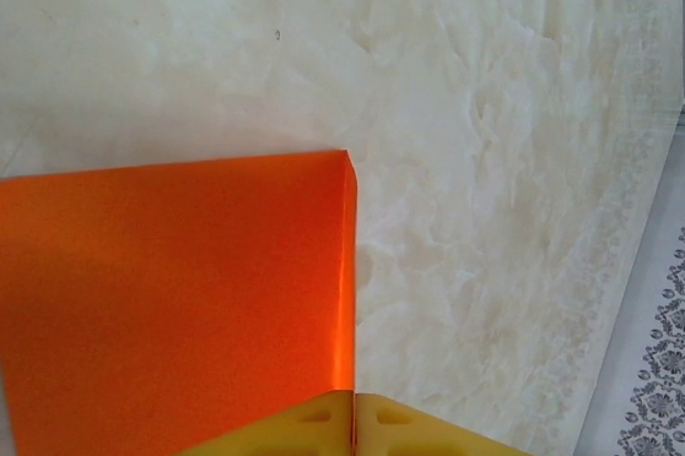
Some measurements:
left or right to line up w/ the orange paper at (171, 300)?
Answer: Left, as far as I can tell.
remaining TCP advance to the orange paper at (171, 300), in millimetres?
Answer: Around 11 mm to go.
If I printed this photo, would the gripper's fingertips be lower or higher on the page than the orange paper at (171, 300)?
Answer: In the photo, the gripper's fingertips appear lower than the orange paper at (171, 300).
